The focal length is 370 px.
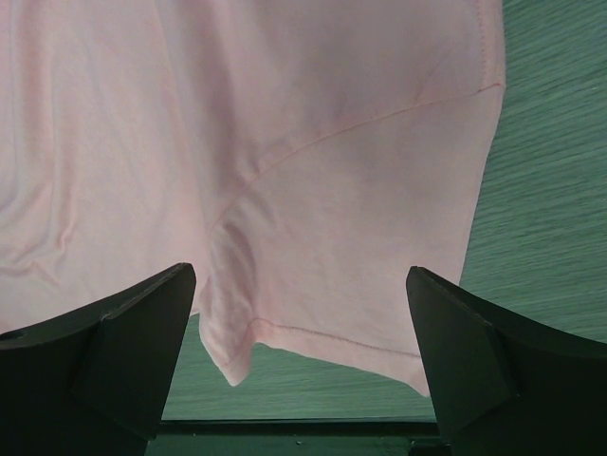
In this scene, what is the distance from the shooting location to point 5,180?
11.38 inches

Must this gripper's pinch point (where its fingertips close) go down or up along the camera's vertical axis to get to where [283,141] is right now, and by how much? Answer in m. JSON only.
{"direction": "up", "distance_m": 0.064}

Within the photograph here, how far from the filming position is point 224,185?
0.725 ft

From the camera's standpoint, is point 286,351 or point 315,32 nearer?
point 315,32

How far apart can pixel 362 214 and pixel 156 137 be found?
0.432 feet

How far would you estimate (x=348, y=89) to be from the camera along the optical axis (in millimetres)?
175

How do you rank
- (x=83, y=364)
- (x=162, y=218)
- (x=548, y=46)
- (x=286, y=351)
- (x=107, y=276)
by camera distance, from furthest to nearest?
(x=107, y=276)
(x=286, y=351)
(x=162, y=218)
(x=548, y=46)
(x=83, y=364)

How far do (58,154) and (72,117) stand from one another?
0.116 ft

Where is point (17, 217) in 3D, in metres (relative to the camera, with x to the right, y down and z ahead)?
(-0.239, -0.009, 0.305)

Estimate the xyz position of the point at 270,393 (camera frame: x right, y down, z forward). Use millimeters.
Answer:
(-28, 135, 300)

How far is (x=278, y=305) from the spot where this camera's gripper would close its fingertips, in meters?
0.11

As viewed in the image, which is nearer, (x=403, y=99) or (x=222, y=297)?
(x=403, y=99)

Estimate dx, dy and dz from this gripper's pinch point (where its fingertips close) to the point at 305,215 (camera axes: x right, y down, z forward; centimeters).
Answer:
(0.3, -2.5, 6.4)

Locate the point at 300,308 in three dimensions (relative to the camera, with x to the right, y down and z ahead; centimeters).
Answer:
(-0.3, 5.3, 24.6)

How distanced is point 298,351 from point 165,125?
0.570 ft

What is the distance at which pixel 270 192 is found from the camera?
214 millimetres

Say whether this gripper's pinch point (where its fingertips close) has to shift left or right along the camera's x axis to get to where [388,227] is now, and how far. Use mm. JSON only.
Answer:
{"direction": "right", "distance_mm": 48}

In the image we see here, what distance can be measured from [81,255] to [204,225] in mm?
143

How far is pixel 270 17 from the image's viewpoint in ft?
0.56

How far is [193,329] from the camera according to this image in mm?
295

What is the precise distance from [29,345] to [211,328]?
0.17m

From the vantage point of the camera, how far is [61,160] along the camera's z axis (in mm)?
258

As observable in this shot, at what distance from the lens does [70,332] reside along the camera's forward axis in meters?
0.07

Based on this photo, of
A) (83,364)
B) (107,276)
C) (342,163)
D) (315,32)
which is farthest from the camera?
(107,276)

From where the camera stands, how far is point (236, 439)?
348mm

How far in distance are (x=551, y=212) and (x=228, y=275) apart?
0.17 m

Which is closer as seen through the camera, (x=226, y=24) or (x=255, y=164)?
(x=226, y=24)
